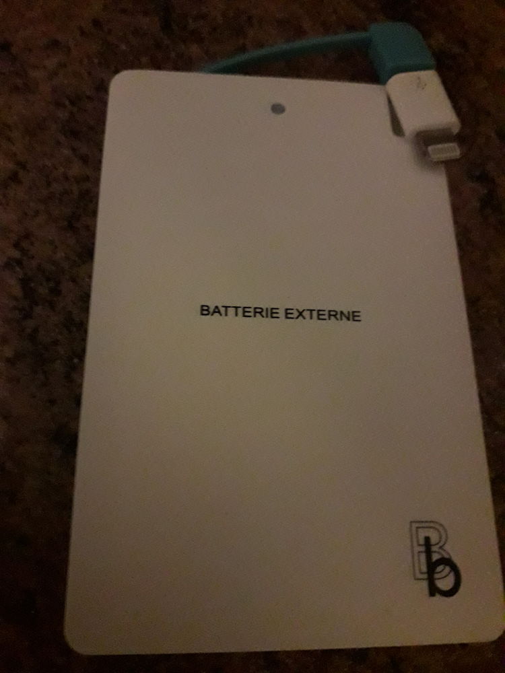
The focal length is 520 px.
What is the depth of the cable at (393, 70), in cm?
10.8
